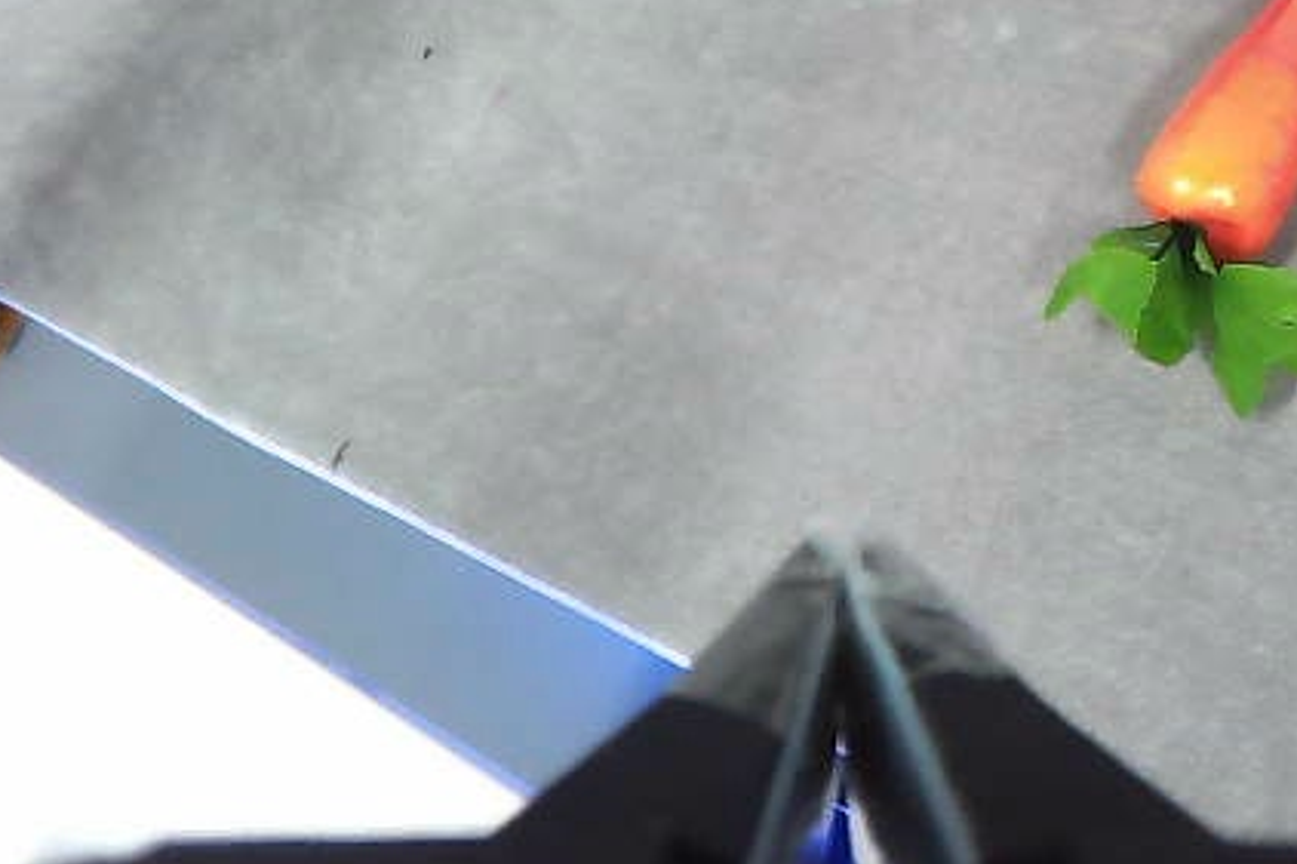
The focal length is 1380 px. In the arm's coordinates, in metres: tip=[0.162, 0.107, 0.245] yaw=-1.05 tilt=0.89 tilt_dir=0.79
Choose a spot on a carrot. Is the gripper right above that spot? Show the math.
Carrot: pixel (1227, 164)
Going straight down, the gripper lands at: (1132, 845)
Error right in the picture ≈ 0.043 m
Error up in the picture ≈ 0.163 m
Picture right, in the arm's axes = (cos(yaw), sin(yaw)) = (cos(-1.05), sin(-1.05)) = (0.498, -0.867)
Picture up, in the arm's axes = (-sin(yaw), cos(yaw)) = (0.867, 0.498)
Move = error right · picture right + error up · picture up = 0.043 · (0.498, -0.867) + 0.163 · (0.867, 0.498) = (0.163, 0.044) m
New position = tip + move = (0.162, 0.107) + (0.163, 0.044) = (0.325, 0.151) m
Distance to move = √(0.163² + 0.044²) = 0.169 m
Lined up (within 0.02 m)? 0.169 ≥ 0.02, so no
